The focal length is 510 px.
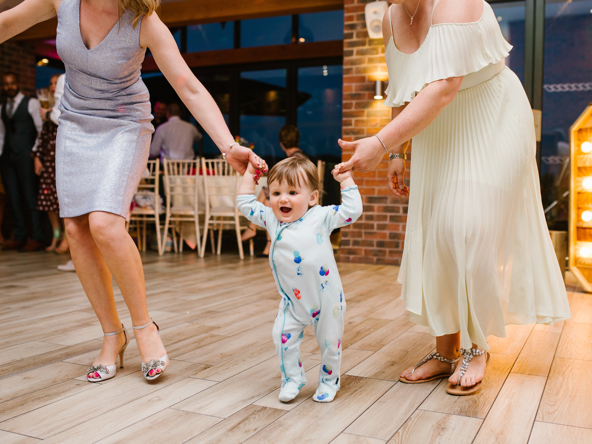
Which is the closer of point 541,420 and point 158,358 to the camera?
point 541,420

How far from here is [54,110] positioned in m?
4.14

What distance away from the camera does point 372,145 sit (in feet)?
4.58

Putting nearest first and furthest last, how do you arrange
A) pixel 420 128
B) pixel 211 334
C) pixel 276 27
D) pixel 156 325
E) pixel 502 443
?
pixel 502 443, pixel 420 128, pixel 156 325, pixel 211 334, pixel 276 27

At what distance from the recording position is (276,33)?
775 centimetres

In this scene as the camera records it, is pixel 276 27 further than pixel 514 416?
Yes

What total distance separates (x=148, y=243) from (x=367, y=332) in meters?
4.64

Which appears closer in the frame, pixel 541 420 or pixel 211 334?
pixel 541 420

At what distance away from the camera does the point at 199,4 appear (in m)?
6.26

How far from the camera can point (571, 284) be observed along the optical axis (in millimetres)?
3797

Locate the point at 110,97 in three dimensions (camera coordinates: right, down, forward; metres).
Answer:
(-0.59, -0.40, 1.63)

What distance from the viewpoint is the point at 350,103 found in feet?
15.6

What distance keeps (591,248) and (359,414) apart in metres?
2.79

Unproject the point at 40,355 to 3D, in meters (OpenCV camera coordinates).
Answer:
(-0.98, 0.51, 1.96)

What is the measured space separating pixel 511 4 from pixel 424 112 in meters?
3.84

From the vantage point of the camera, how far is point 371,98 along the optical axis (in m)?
4.65

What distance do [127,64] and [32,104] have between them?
14.2 feet

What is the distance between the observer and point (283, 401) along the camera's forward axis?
1482mm

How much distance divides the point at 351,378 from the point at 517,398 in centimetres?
52

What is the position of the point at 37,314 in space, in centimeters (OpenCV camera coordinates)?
(-133, 48, 265)

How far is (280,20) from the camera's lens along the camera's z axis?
7.75 meters

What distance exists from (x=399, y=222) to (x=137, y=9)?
11.2 feet

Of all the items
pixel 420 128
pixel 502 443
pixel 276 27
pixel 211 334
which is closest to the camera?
pixel 502 443
